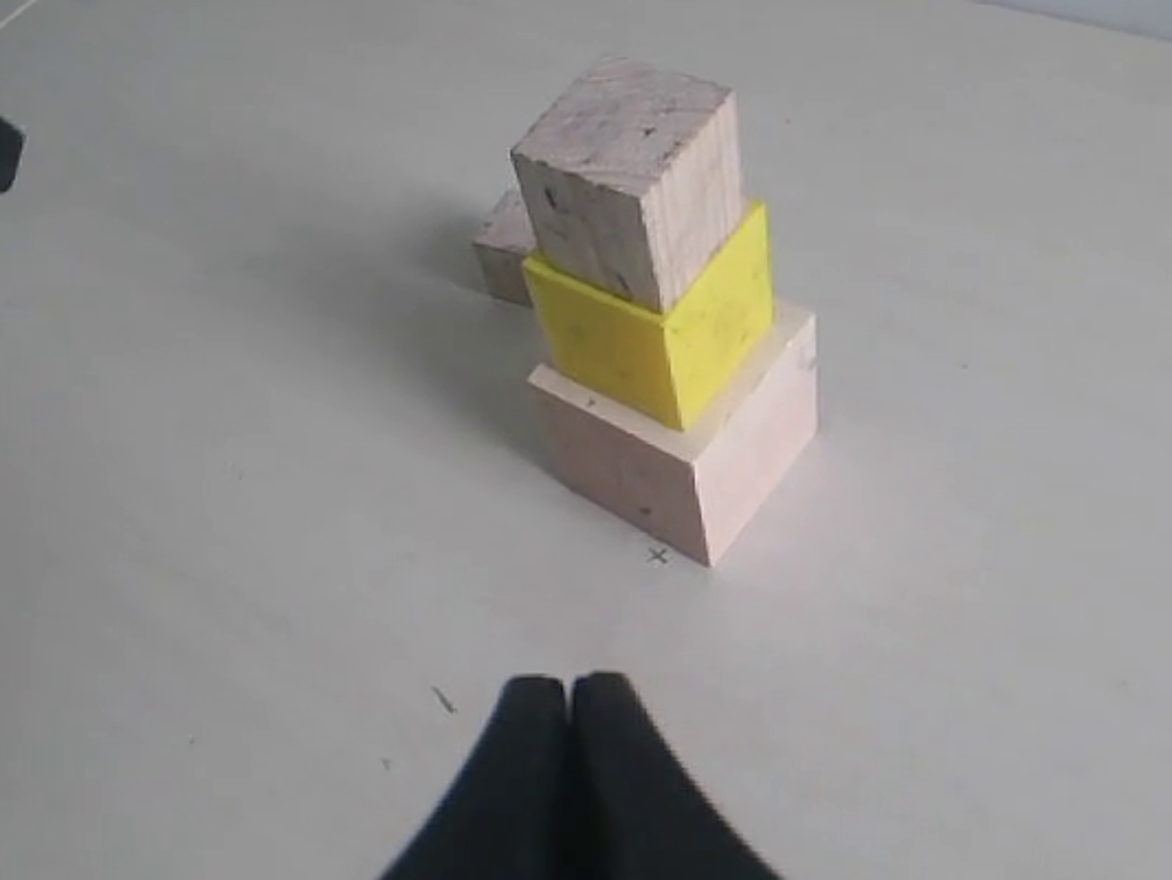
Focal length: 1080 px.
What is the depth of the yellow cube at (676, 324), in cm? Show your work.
Real size ≈ 8.3 cm
Endpoints: (552, 353), (773, 303)
Size in pixels = √((773 - 552)² + (353 - 303)²) = 227 px
Distance = focal length × real size / size in pixels = 1080 × 8.3 / 227 = 39.5 cm
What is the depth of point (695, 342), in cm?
36.6
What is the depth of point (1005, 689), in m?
0.399
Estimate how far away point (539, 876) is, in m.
0.080
